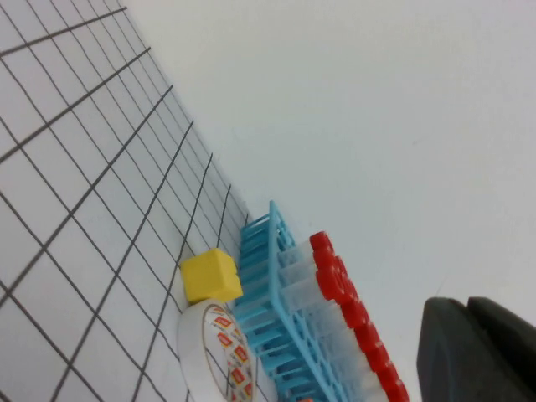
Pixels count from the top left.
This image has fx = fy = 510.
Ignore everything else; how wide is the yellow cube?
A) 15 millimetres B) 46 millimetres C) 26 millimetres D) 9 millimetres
B)
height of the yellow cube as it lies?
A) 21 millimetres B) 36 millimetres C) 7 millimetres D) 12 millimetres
B)
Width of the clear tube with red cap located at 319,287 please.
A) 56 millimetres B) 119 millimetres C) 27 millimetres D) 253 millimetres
C)
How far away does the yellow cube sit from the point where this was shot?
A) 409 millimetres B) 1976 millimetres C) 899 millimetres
A)
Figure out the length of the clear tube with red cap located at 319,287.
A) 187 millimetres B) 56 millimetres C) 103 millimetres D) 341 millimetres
B)
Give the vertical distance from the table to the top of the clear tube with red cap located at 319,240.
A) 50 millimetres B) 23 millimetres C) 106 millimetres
C)
